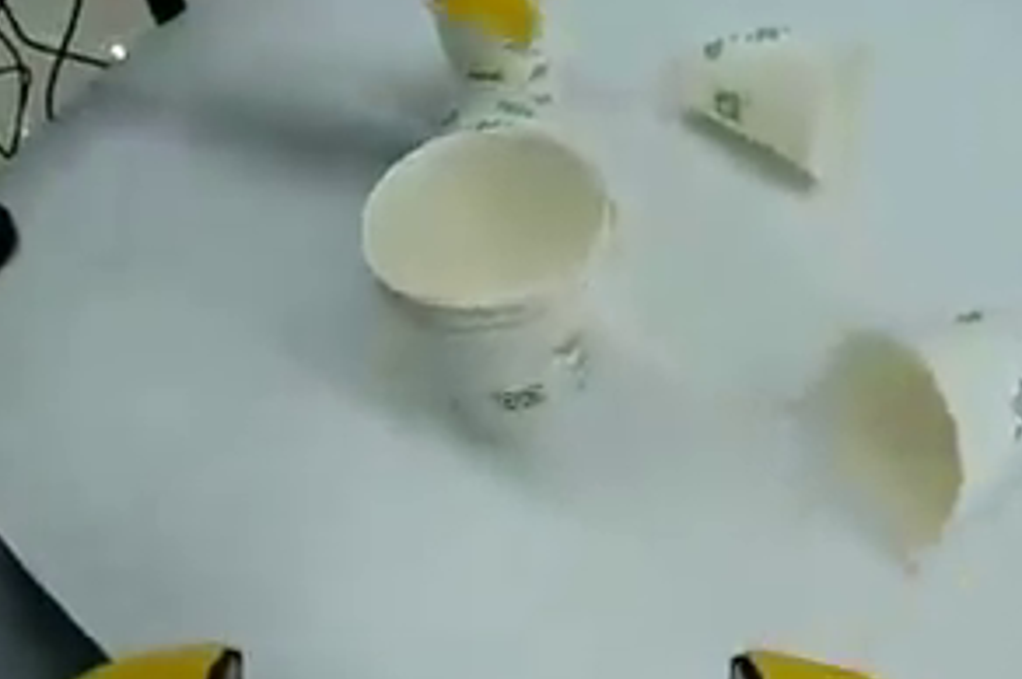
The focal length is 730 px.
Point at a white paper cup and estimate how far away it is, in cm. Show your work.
Position in the image: (488, 225)
Edges: (411, 318), (610, 215)
Span in pixels = √((610 - 411)² + (318 - 215)²) = 224 px
True span ≈ 6.3 cm
Distance = focal length · true span / span in pixels = 730 · 6.3 / 224 = 20.5 cm
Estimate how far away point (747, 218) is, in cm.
32.1
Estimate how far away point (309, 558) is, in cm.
25.0
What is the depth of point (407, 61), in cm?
44.2
